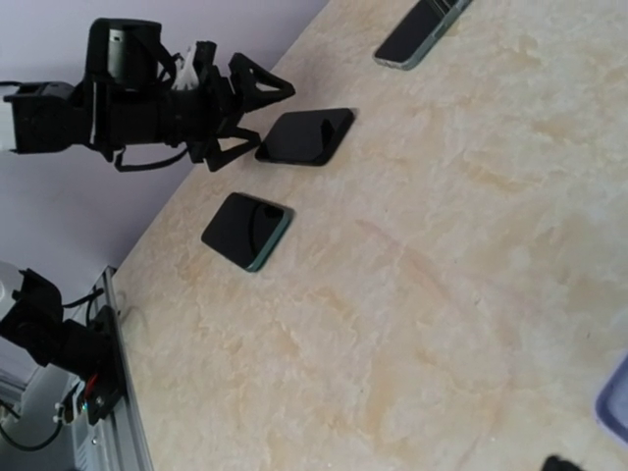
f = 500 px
### What's nearer the camera in this picture, pixel (410, 328) or pixel (400, 221)?
Pixel (410, 328).

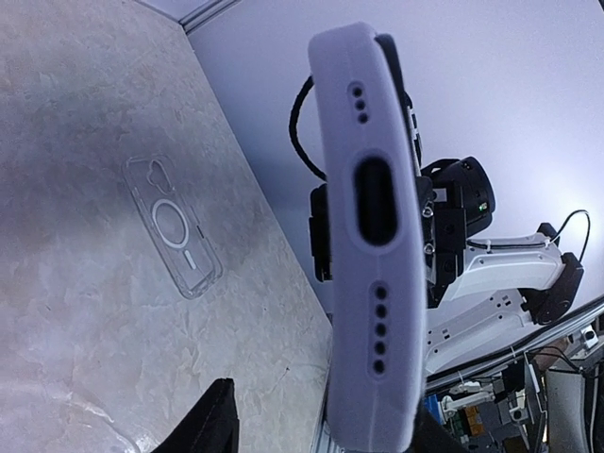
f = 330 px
### What's nearer the camera in this picture, pixel (286, 249) or pixel (293, 390)?
Pixel (293, 390).

